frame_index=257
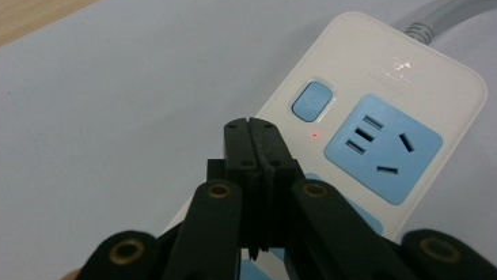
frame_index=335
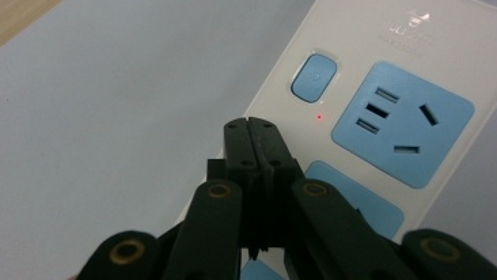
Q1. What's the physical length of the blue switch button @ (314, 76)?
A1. Around 0.018 meters, longest side.

